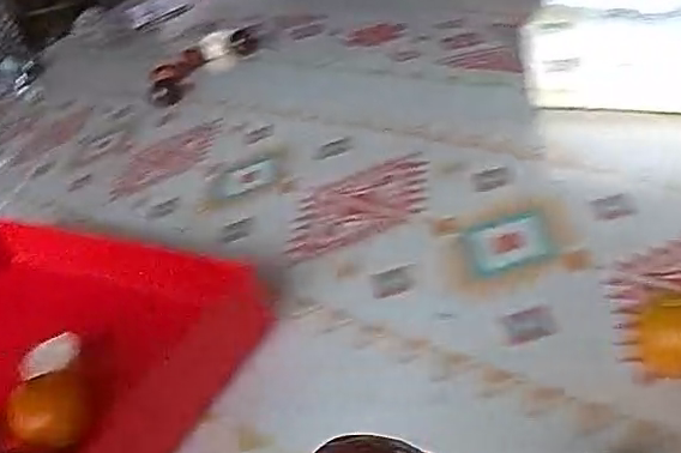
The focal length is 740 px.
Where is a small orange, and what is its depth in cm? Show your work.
Position in the image: (673, 332)
Opposite edges: (677, 291), (677, 378)
Size in pixels = 378 - 291 = 87 px
Real size ≈ 3.1 cm
Depth = focal length × real size / size in pixels = 740 × 3.1 / 87 = 26.4 cm
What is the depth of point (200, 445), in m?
0.292
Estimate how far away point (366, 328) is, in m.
0.325
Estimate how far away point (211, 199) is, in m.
0.441
